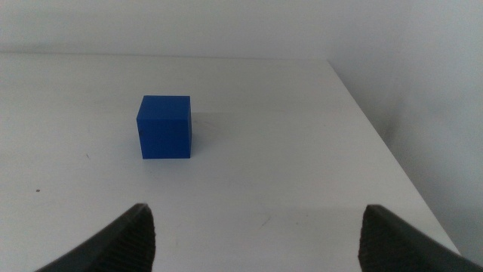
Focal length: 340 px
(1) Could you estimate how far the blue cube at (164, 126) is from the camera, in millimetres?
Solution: 356mm
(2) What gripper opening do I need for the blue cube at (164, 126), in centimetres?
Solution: 5.5cm
